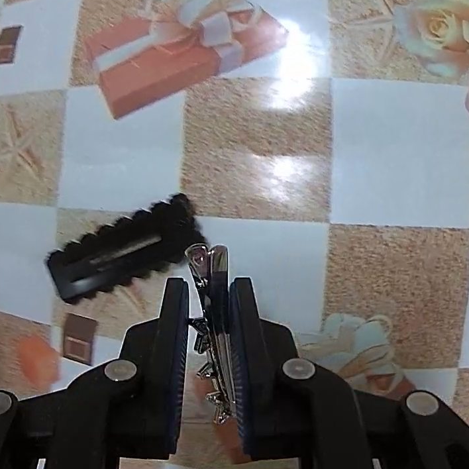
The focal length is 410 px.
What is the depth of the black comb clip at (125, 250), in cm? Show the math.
Real span ≈ 2.8 cm
Edge pixels: (113, 222), (137, 277)
Span in the image = √((137 − 113)² + (277 − 222)²) = 60 px
Depth = focal length × real span ÷ span in the image = 410 × 2.8 ÷ 60 = 19.1 cm
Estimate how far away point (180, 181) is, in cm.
18.5
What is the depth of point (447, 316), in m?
0.149
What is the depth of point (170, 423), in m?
0.064
